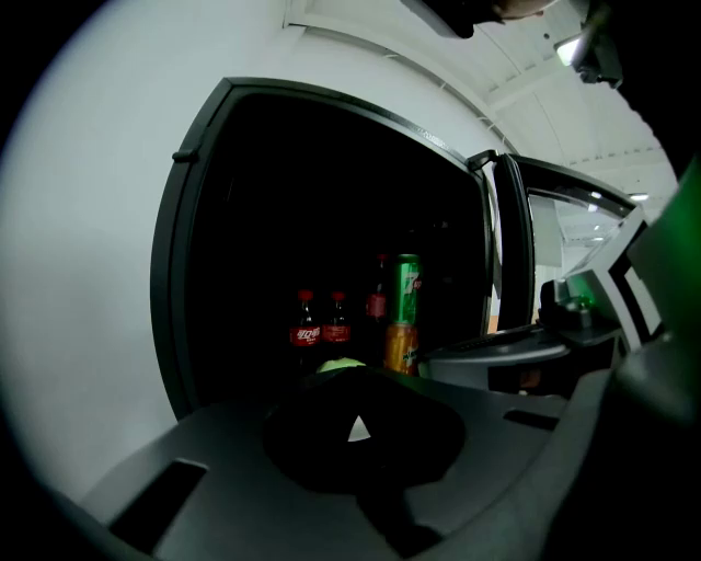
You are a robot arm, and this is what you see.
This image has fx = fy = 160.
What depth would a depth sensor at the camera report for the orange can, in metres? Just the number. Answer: 0.263
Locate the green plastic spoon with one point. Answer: Can't see any green plastic spoon.
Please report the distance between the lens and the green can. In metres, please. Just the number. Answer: 0.266
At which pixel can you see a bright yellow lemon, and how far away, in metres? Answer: Not visible.
